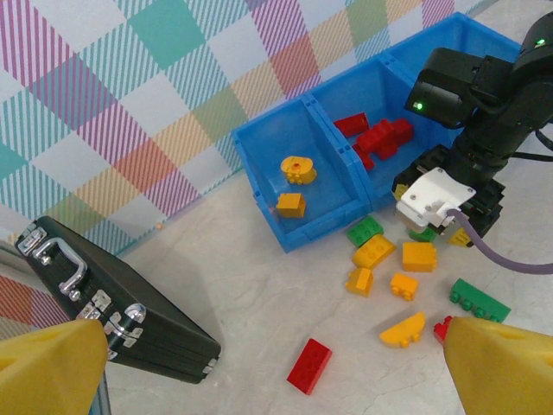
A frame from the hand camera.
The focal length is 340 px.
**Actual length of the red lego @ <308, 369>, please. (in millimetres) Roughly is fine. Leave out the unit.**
61

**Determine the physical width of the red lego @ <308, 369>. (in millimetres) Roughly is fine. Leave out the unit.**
35

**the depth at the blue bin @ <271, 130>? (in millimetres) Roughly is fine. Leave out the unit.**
633

